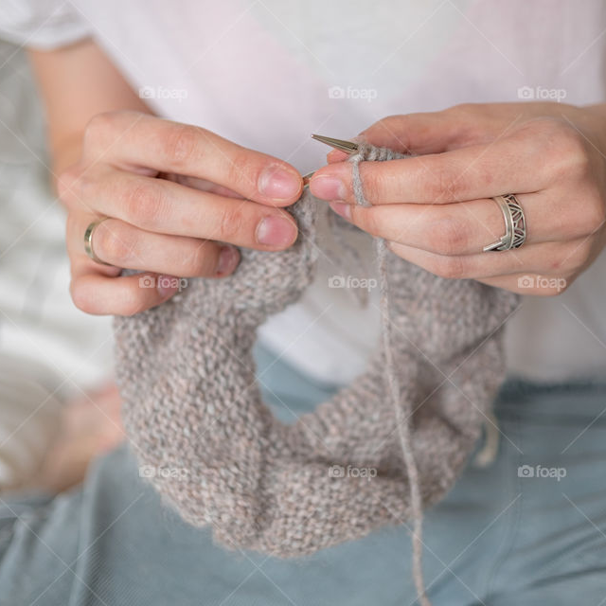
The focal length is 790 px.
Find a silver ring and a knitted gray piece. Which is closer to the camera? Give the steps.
Silver ring: pixel (509, 224), depth ≈ 25.7 cm
Knitted gray piece: pixel (342, 433), depth ≈ 32.4 cm
Comparison: 25.7 < 32.4
Closer: silver ring
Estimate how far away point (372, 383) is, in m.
0.33
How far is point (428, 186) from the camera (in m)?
0.25
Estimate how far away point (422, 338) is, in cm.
33.0
